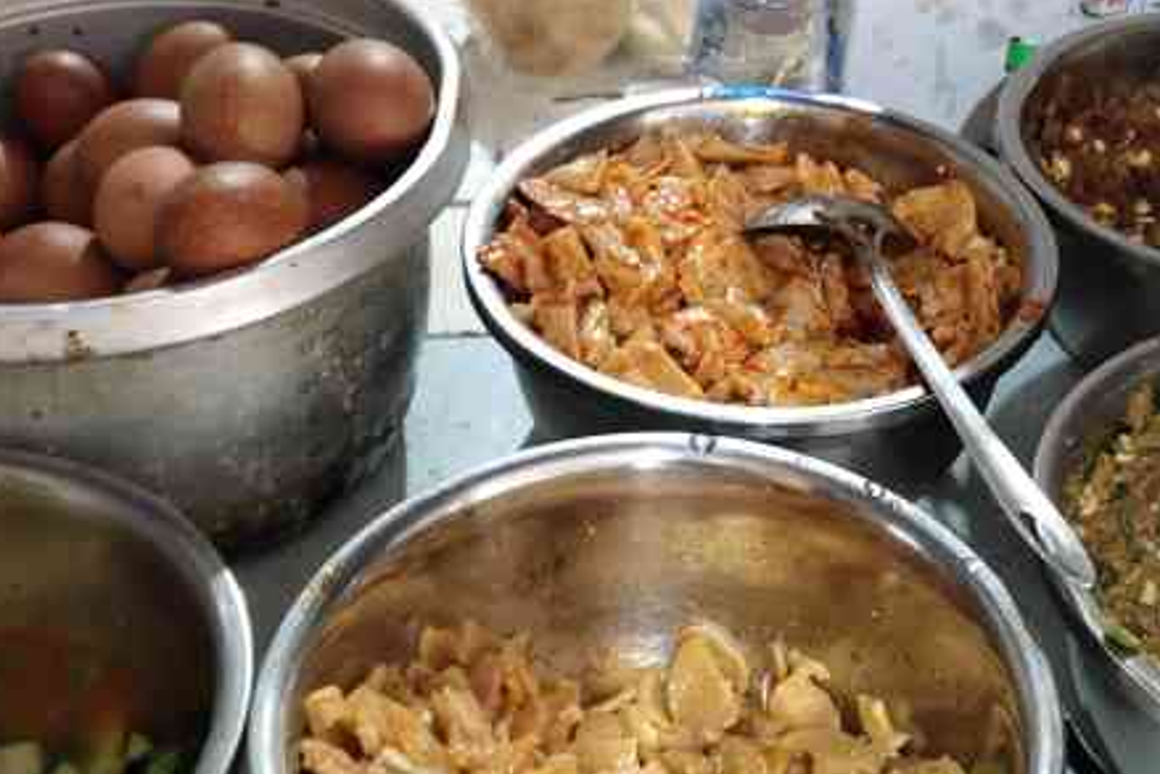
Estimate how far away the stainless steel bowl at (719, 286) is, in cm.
82.1
